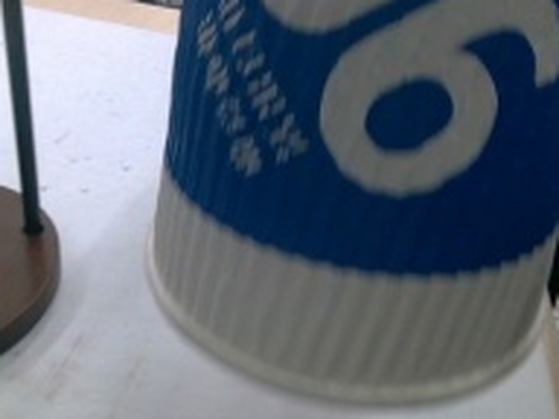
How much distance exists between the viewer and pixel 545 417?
22.2 centimetres

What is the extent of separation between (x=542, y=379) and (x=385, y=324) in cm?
18.6

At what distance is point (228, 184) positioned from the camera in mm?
78

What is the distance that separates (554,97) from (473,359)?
3.5 centimetres

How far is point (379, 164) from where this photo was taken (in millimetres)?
71

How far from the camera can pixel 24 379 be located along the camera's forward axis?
0.656 ft

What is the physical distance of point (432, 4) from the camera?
0.211 feet

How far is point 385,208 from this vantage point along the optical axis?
0.073 meters

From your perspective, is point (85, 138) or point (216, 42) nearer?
point (216, 42)

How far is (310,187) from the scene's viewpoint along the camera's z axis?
0.073 meters

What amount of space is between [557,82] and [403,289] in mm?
29

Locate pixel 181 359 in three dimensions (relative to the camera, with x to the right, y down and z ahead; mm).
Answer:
(-34, 52, 218)

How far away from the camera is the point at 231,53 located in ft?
0.238

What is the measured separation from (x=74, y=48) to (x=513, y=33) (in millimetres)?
412

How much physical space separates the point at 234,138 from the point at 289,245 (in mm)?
15

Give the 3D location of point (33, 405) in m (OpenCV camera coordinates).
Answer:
(-0.077, 0.061, 0.192)

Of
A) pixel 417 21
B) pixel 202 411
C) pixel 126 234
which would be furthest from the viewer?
pixel 126 234

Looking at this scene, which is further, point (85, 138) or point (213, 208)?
point (85, 138)

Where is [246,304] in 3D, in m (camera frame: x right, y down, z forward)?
(-0.005, 0.012, 0.082)

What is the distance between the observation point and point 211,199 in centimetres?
8.1

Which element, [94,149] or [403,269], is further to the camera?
[94,149]

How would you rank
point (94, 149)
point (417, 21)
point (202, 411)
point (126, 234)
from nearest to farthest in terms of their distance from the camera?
point (417, 21)
point (202, 411)
point (126, 234)
point (94, 149)
